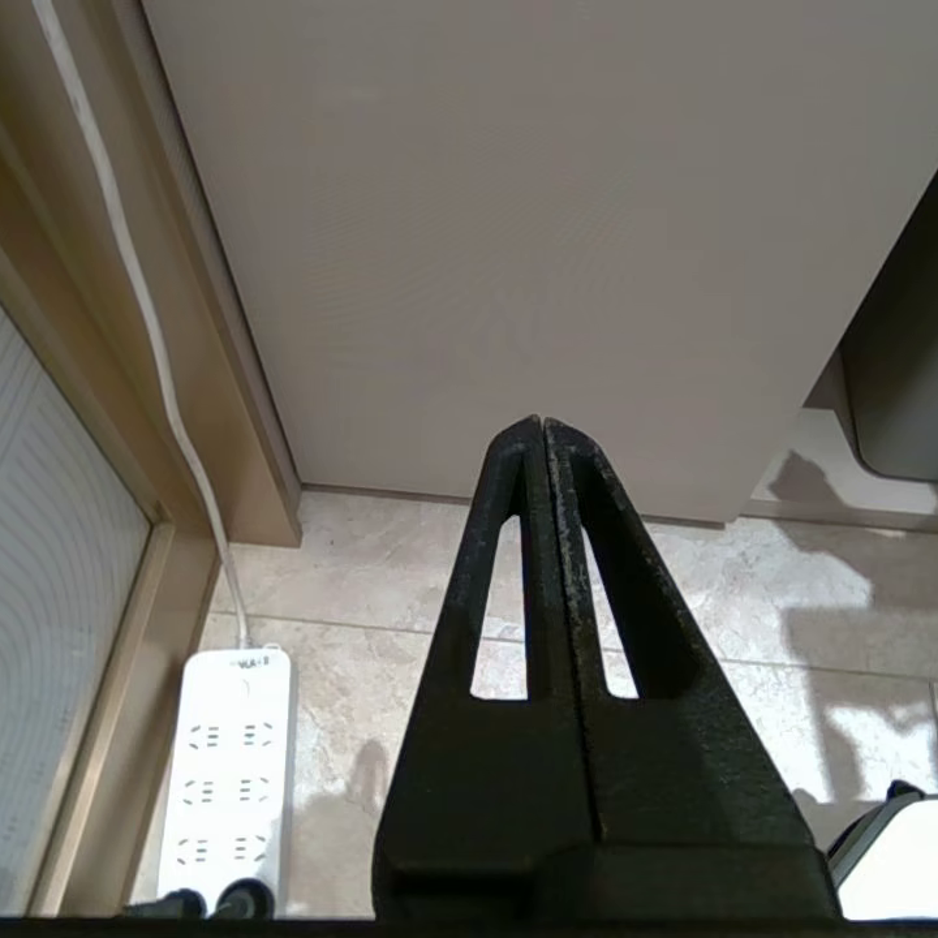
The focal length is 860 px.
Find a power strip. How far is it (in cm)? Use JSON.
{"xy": [235, 731], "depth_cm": 68.6}
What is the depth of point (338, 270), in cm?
55.3
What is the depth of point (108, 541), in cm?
61.5
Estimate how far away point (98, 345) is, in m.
0.532
